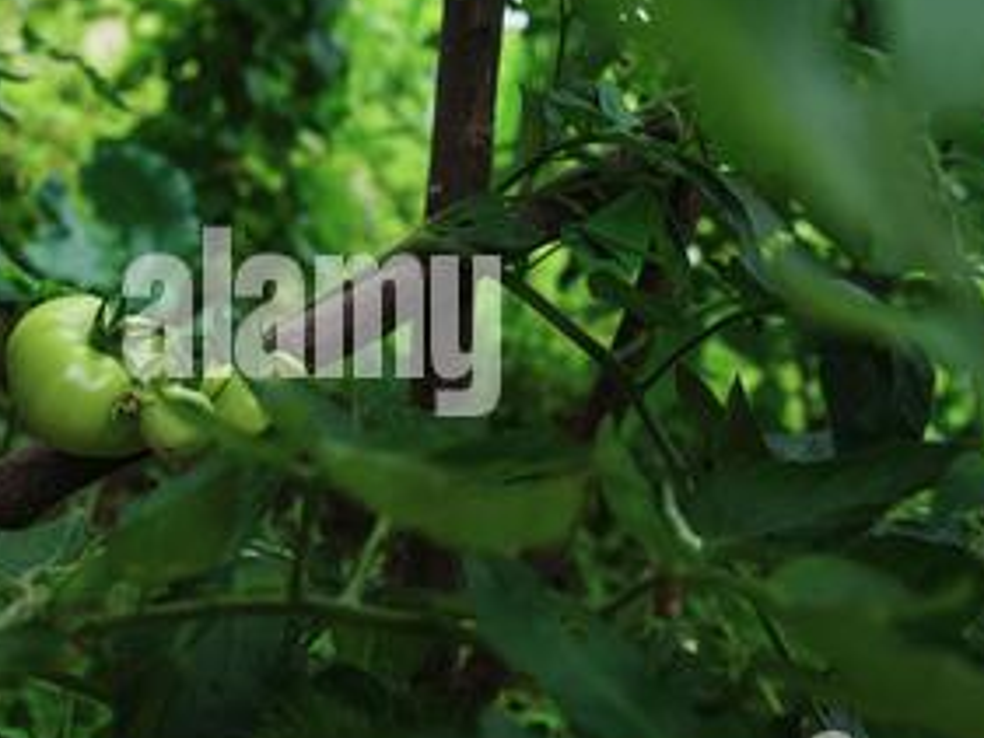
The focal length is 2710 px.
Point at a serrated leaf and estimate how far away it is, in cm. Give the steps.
Pixel: (810, 494)
Edges: (688, 515), (950, 466)
Apparent size = √((950 - 688)² + (515 - 466)²) = 267 px
Physical size ≈ 8.7 cm
Distance from the camera = focal length × physical size / apparent size = 2710 × 8.7 / 267 = 88.3 cm
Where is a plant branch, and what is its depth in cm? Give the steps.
Pixel: (292, 613)
Edges: (82, 624), (474, 627)
Apparent size = √((474 - 82)² + (627 - 624)²) = 392 px
Physical size ≈ 11.8 cm
Distance from the camera = focal length × physical size / apparent size = 2710 × 11.8 / 392 = 81.6 cm
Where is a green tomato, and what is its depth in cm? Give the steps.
Pixel: (71, 382)
Edges: (36, 309), (110, 456)
Apparent size = √((110 - 36)² + (456 - 309)²) = 165 px
Physical size ≈ 6.8 cm
Distance from the camera = focal length × physical size / apparent size = 2710 × 6.8 / 165 = 111.7 cm
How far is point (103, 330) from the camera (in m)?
1.15
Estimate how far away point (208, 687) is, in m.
0.87
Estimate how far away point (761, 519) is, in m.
0.87
